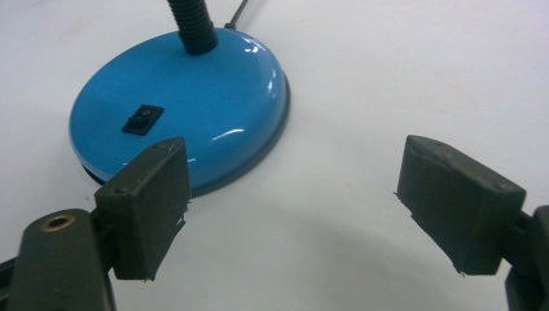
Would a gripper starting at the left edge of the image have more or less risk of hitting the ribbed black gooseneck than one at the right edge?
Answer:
more
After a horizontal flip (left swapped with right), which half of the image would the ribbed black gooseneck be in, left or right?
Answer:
right
